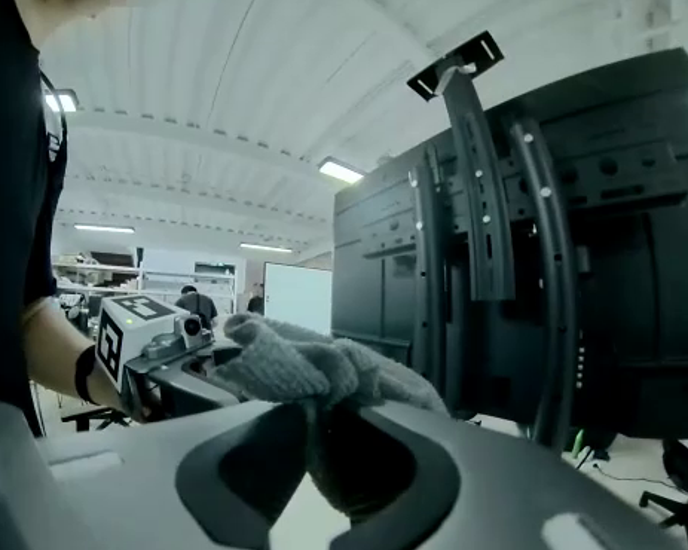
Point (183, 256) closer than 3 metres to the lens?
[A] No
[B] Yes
A
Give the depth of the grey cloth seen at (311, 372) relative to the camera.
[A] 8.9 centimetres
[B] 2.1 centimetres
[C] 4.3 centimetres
A
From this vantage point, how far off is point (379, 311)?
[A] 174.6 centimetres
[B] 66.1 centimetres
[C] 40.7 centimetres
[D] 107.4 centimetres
B
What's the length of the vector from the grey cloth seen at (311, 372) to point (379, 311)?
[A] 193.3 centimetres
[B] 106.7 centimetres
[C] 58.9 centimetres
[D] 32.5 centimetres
C
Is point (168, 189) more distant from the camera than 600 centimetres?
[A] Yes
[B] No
B
